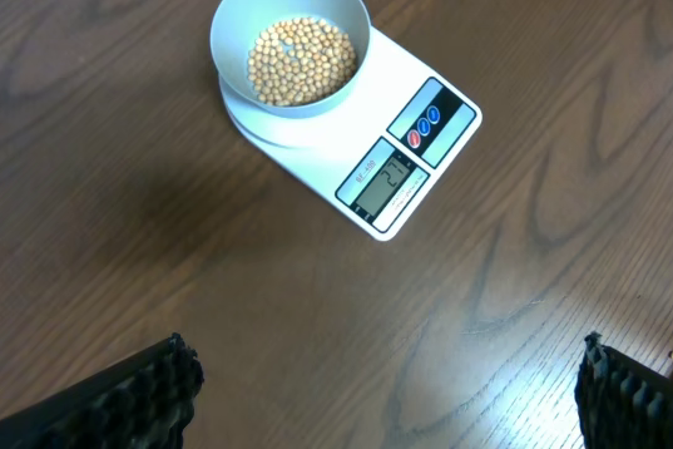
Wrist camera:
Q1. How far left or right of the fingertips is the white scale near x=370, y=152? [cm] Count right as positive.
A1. -1.8

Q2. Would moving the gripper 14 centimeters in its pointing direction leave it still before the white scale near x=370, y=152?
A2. yes

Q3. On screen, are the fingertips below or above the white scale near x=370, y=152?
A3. below

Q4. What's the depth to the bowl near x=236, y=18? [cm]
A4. 31.8

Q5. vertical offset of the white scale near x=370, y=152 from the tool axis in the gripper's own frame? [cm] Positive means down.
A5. 2.9

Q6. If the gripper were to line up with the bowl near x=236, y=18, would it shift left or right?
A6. left

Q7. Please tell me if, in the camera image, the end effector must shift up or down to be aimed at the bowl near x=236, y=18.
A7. up

